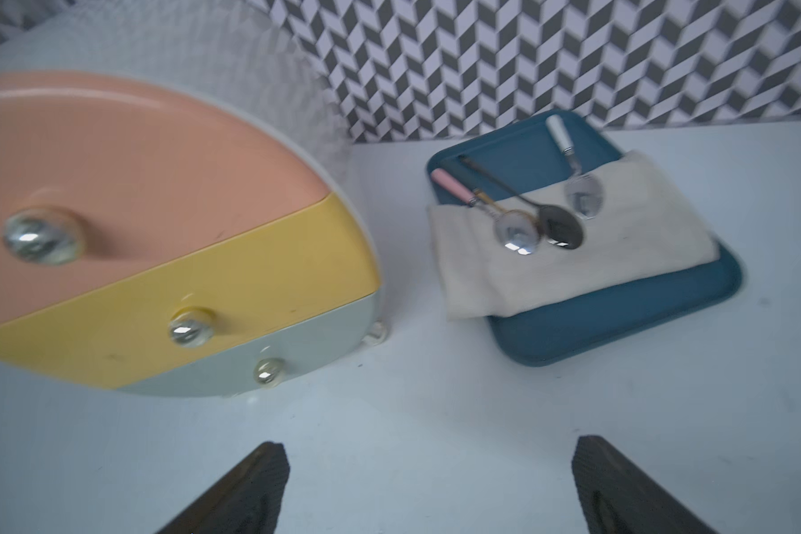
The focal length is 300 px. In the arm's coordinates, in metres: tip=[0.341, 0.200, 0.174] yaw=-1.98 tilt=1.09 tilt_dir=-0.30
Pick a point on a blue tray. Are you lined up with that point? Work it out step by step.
Blue tray: pixel (610, 312)
Going straight down, the gripper lands at: (458, 481)
Gap right in the picture ~ 0.144 m
Gap up in the picture ~ 0.117 m
Picture right, in the arm's axes = (cos(yaw), sin(yaw)) = (cos(-1.98), sin(-1.98)) = (-0.398, -0.917)
Picture up, in the arm's axes = (-sin(yaw), cos(yaw)) = (0.917, -0.398)
Move = gap right * picture right + gap up * picture up = 0.144 * (-0.398, -0.917) + 0.117 * (0.917, -0.398) = (0.050, -0.179) m
Goal = tip + move = (0.341, 0.200) + (0.050, -0.179) = (0.391, 0.021) m
Distance to move = sqrt(0.050**2 + (-0.179)**2) = 0.186 m
Lined up (within 0.02 m)? 0.186 >= 0.02, so no
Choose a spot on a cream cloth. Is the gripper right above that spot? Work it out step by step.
Cream cloth: pixel (610, 243)
Going straight down, the gripper lands at: (458, 481)
Gap right in the picture ~ 0.163 m
Gap up in the picture ~ 0.180 m
Picture right, in the arm's axes = (cos(yaw), sin(yaw)) = (cos(-1.98), sin(-1.98)) = (-0.398, -0.917)
Picture up, in the arm's axes = (-sin(yaw), cos(yaw)) = (0.917, -0.398)
Move = gap right * picture right + gap up * picture up = 0.163 * (-0.398, -0.917) + 0.180 * (0.917, -0.398) = (0.100, -0.221) m
Goal = tip + move = (0.341, 0.200) + (0.100, -0.221) = (0.441, -0.021) m
Distance to move = sqrt(0.100**2 + (-0.221)**2) = 0.243 m
Lined up (within 0.02 m)? 0.243 >= 0.02, so no
